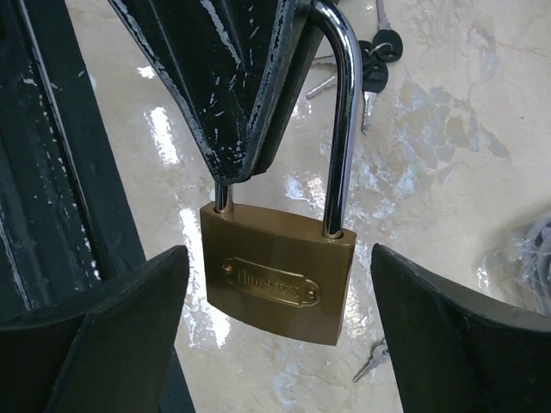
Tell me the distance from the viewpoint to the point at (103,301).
8.4 centimetres
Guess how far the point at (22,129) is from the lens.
28.1 centimetres
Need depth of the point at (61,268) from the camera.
28.3 centimetres
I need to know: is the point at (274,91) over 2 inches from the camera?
Yes
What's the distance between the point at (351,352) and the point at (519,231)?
18.9 centimetres
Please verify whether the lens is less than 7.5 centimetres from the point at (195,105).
No
